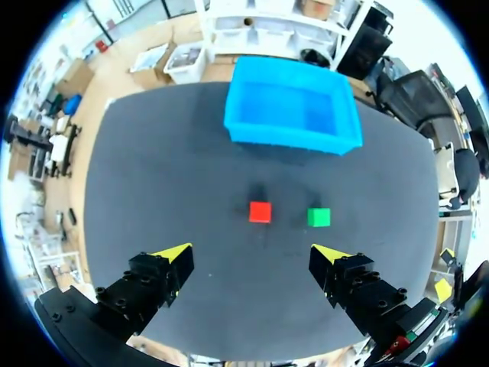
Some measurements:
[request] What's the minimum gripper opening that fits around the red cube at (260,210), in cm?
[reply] Something like 3.1 cm.
